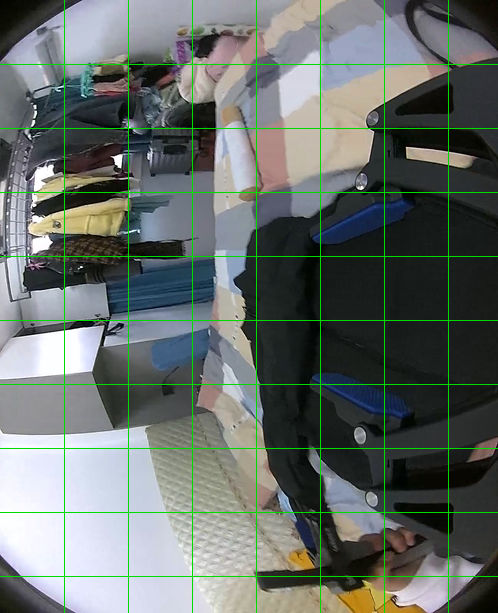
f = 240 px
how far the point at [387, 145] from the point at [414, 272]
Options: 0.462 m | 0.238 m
0.238 m
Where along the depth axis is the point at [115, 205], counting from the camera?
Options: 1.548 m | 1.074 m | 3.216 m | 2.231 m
1.074 m
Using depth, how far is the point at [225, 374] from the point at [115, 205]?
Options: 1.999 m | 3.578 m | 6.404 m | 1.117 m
1.117 m
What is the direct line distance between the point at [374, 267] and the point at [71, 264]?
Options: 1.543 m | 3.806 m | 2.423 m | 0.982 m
1.543 m
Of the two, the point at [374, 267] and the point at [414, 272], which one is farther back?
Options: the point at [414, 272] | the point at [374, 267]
the point at [374, 267]
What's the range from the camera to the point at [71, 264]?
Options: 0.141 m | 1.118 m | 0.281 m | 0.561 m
1.118 m
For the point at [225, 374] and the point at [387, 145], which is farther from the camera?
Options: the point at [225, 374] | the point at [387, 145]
the point at [225, 374]
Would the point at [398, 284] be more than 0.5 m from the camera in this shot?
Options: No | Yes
No
